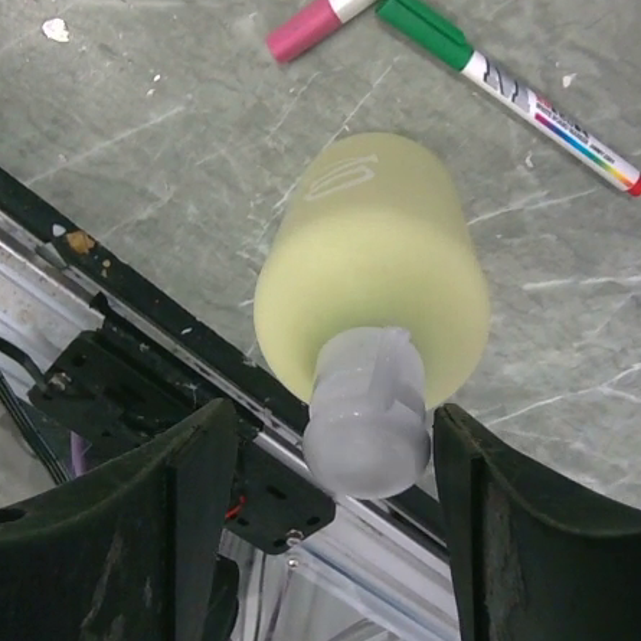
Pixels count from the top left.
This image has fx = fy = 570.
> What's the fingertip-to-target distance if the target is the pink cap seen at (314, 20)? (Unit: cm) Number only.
16.1
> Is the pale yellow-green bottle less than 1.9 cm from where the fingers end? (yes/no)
No
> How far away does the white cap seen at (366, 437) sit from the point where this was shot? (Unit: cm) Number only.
13.1
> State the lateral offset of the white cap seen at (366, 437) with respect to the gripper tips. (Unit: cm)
0.5 right
